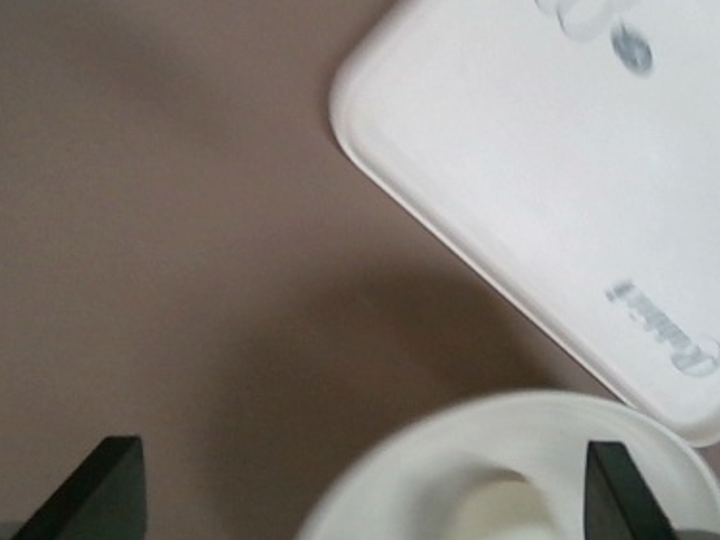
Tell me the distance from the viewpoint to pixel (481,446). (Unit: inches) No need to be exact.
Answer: 16 in.
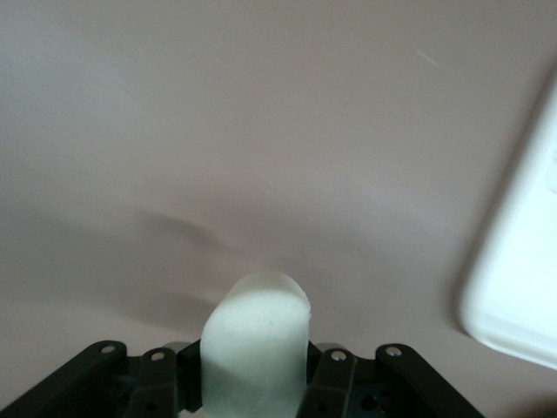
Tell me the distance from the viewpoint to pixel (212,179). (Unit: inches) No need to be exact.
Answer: 8 in.
